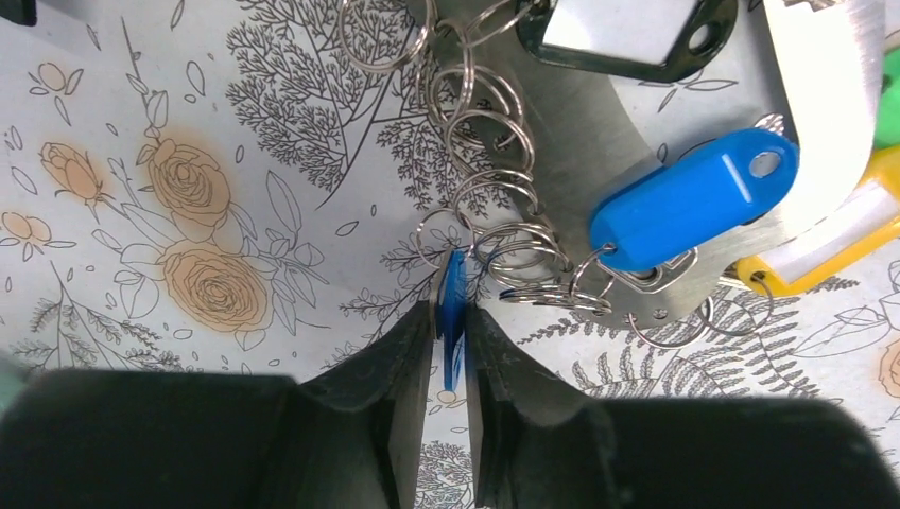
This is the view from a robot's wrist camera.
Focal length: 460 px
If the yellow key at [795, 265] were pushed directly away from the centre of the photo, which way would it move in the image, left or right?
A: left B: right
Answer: B: right
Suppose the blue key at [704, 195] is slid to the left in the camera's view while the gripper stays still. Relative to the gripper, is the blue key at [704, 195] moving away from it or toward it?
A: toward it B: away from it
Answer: A: toward it
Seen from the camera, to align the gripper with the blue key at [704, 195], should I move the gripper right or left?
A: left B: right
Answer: B: right
